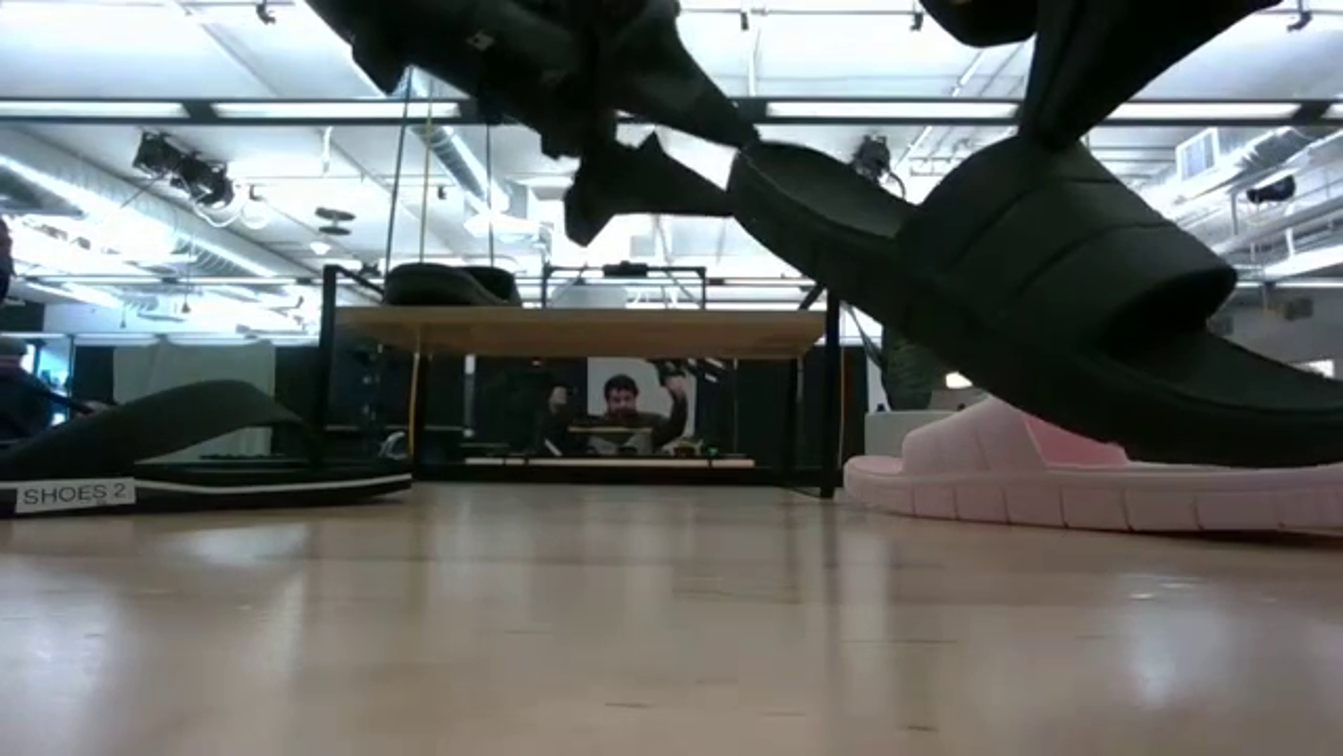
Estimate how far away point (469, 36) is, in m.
0.34
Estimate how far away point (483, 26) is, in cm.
33.6
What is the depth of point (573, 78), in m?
0.33
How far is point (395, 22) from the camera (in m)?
0.35
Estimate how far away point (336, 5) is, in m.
0.36
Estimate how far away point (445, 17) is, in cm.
33.9
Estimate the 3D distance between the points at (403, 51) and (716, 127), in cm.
17.8
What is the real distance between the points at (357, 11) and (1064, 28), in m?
0.34
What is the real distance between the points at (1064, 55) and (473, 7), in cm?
26.6
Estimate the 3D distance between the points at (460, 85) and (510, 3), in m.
0.05
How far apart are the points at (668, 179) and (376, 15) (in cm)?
17.0
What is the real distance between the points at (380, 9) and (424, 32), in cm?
2.8
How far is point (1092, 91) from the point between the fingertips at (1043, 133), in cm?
1.7
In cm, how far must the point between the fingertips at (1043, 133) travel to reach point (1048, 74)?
1.8
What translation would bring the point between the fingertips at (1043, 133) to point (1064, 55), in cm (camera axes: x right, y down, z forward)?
0.6, -2.5, -0.1
